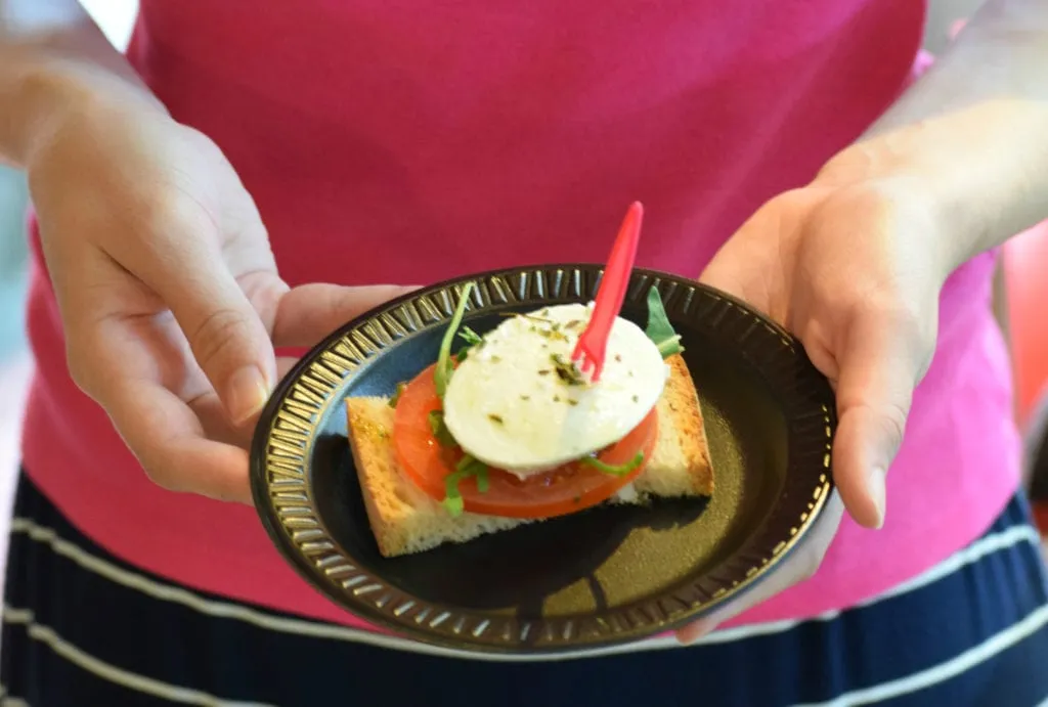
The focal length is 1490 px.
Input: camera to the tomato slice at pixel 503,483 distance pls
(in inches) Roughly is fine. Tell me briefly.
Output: Depth: 17 in.
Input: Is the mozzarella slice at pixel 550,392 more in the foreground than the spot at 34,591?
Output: yes
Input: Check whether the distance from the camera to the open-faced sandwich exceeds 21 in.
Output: no
